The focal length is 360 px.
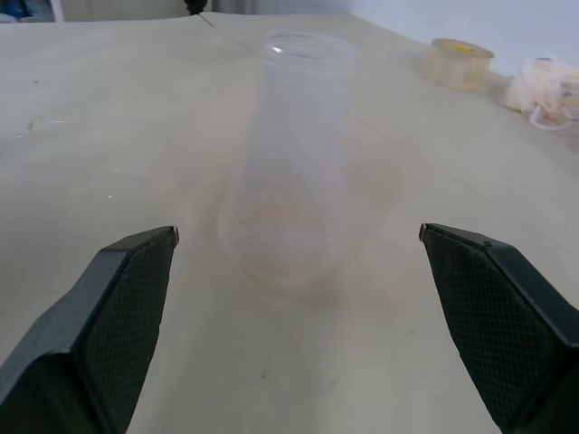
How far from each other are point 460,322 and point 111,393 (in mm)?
74

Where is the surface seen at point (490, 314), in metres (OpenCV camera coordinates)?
(0.042, 0.020, 0.071)

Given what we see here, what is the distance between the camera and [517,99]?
542mm

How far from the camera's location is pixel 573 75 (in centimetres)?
50.8

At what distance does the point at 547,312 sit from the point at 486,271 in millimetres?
14

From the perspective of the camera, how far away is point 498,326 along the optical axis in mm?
69

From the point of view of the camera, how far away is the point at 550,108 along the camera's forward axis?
1.705ft

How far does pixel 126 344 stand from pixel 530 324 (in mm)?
73

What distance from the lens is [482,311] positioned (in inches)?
2.90

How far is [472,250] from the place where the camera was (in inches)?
3.07

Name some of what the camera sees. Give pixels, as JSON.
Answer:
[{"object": "bottle", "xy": [289, 153]}]

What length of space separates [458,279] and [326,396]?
119 millimetres

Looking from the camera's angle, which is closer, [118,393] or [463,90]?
[118,393]

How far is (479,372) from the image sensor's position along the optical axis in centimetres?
7.5

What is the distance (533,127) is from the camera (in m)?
0.497

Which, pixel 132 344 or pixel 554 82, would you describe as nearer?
pixel 132 344

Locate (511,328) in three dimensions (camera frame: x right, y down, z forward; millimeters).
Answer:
(42, 21, 66)

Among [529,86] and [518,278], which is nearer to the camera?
[518,278]
